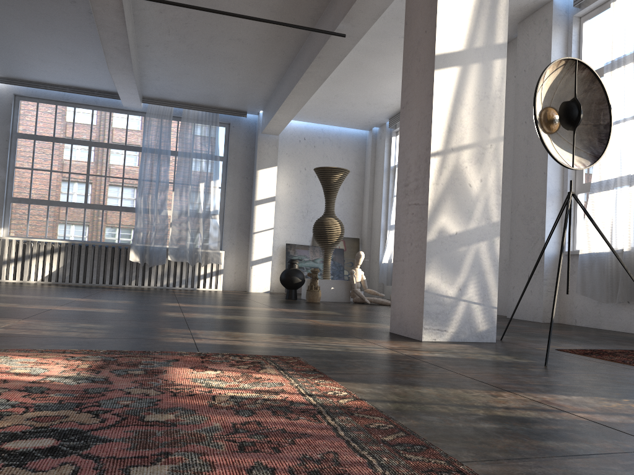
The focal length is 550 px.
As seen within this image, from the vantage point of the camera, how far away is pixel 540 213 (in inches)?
264

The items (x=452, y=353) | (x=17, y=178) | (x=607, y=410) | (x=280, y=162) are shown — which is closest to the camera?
(x=607, y=410)

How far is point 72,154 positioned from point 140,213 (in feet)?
6.00

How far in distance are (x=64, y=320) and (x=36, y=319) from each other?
18 centimetres

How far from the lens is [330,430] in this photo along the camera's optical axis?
1.42 meters

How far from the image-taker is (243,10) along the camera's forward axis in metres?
7.46

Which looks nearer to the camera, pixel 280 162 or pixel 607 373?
pixel 607 373

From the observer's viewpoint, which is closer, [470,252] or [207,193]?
[470,252]

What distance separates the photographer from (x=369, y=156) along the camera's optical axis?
511 inches

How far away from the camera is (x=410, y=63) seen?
429cm

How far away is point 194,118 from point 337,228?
15.1ft

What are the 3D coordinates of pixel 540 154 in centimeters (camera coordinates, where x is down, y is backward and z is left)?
(-117, -678, -248)

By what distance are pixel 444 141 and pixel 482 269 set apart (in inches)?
37.4

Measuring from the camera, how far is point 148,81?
10.5 meters

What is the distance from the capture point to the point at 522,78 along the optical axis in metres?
7.25

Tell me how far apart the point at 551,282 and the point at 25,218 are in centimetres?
989

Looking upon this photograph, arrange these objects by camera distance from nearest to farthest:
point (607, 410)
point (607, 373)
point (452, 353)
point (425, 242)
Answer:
1. point (607, 410)
2. point (607, 373)
3. point (452, 353)
4. point (425, 242)

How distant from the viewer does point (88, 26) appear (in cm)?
822

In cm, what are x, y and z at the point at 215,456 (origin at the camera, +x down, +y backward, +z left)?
(44, -116, 26)

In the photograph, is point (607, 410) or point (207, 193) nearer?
point (607, 410)

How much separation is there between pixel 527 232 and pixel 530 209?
0.29 m

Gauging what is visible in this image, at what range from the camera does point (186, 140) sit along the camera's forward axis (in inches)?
462

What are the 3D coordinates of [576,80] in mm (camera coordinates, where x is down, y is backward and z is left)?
(-1097, -3559, -1533)
